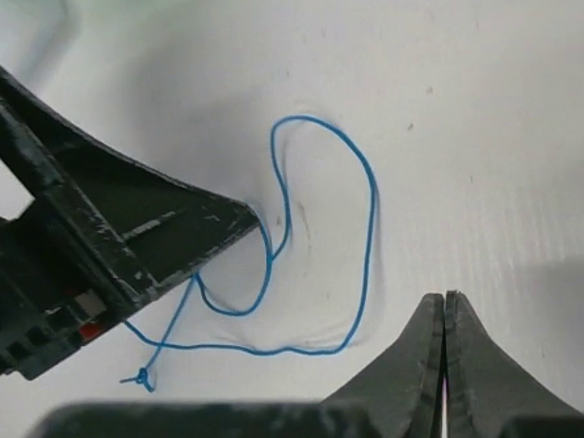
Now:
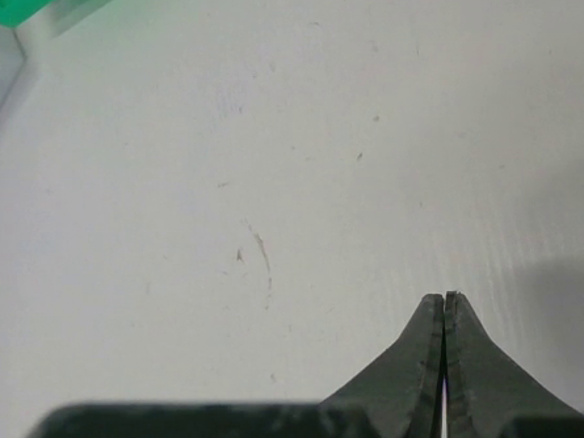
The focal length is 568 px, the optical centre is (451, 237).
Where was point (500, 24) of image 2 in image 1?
[567, 0]
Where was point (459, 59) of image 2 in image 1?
[521, 34]
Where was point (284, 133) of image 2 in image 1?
[332, 100]
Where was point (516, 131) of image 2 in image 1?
[576, 111]
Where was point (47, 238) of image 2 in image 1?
hidden
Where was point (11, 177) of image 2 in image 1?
hidden
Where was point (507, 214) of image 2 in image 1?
[561, 194]
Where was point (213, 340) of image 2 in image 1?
[248, 304]
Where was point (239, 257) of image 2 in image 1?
[279, 223]
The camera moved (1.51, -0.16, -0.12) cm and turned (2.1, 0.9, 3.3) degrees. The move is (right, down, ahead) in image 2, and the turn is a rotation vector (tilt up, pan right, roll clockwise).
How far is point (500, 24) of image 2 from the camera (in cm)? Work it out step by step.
Match in image 1: (567, 0)
Lens distortion: small
Without the rotation = (567, 0) rotated by (-2.1, -0.9, -3.3) degrees = (543, 19)
Disparity in x = 543 - 500 = 43 px
Pixels from centre = 543 - 451 = 92 px
Depth = (focal length · move right - pixels from centre · move ahead) / disparity = (568 · 1.51 - 92 · (-0.12)) / 43 = (857.68 - (-11.04)) / 43 = 868.72 / 43 = 20.2 cm
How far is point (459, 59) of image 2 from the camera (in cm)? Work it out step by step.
Match in image 1: (521, 34)
Lens distortion: small
Without the rotation = (521, 34) rotated by (-2.1, -0.9, -3.3) degrees = (500, 54)
Disparity in x = 500 - 459 = 41 px
Pixels from centre = 500 - 451 = 49 px
Depth = (focal length · move right - pixels from centre · move ahead) / disparity = (568 · 1.51 - 49 · (-0.12)) / 41 = (857.68 - (-5.88)) / 41 = 863.56 / 41 = 21.1 cm
